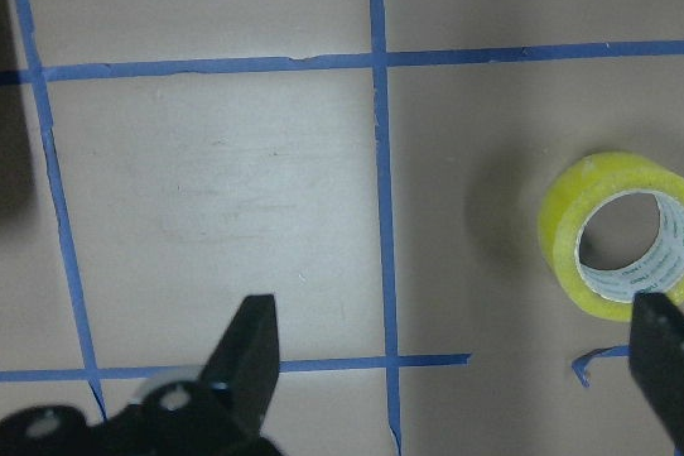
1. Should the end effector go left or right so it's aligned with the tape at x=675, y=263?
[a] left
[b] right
b
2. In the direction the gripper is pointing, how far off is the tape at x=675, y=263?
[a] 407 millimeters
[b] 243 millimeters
b
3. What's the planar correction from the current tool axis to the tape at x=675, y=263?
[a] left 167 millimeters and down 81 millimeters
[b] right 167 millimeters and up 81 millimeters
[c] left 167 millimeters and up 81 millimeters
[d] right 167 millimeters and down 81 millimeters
d
